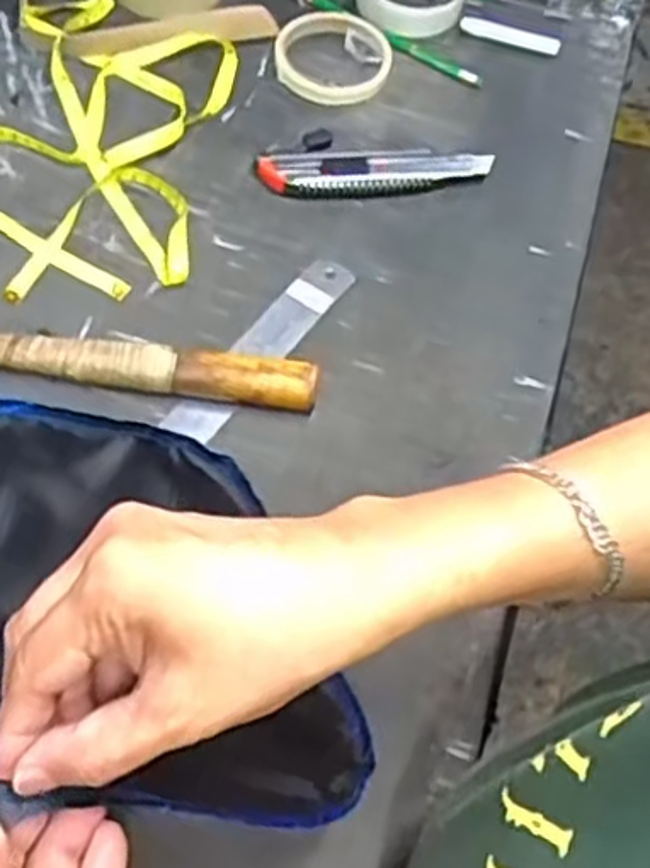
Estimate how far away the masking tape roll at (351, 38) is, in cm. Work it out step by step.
Opposite edges: (273, 59), (393, 59)
Actual size ≈ 9.1 cm
Size in pixels = 393 − 273 = 120 px
Focal length ≈ 990 px
Depth = focal length × actual size ÷ size in pixels = 990 × 9.1 ÷ 120 = 75.1 cm
